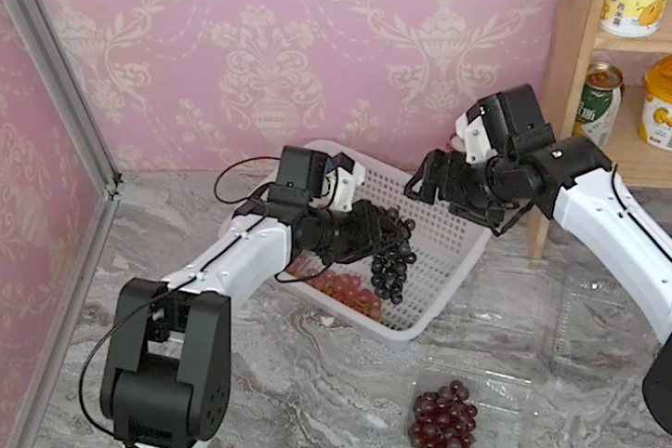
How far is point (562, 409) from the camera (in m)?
0.947
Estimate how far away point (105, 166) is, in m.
1.228
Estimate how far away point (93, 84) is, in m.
1.119
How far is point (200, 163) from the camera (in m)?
1.244
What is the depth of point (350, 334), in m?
1.027
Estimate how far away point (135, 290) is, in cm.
58.2
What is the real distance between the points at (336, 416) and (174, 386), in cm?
40.4
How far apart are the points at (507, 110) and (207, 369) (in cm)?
40.8
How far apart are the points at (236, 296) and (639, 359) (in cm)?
62.2
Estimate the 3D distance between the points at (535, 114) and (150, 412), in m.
0.485
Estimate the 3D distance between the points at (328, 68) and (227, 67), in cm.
16.1
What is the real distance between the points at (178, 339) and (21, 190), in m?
0.555
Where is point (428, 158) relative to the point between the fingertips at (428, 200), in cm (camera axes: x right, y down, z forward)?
-0.2, -4.6, -8.5
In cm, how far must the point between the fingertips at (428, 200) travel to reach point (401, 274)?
11.9
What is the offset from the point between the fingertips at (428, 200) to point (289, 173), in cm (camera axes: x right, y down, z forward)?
-17.0, -2.6, -10.7
